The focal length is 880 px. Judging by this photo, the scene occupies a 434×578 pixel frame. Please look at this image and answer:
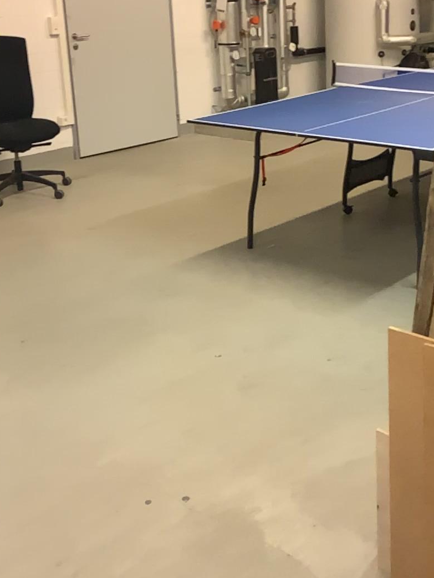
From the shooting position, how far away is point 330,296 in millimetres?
4173

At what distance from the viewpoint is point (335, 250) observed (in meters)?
4.79

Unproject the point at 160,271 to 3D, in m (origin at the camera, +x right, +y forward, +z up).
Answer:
(-0.29, 4.62, 0.09)

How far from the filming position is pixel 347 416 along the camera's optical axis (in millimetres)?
3099

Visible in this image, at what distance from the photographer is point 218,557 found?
2.44m

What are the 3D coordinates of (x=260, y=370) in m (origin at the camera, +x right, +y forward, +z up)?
(0.17, 3.47, -0.32)

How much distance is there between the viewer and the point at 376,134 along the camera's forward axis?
13.8 feet

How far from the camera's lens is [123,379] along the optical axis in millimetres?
3482

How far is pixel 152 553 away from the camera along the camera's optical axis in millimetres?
2478

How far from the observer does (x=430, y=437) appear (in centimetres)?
207

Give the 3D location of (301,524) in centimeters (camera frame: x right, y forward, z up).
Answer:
(24, 254, -66)

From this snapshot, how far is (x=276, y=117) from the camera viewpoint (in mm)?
4631
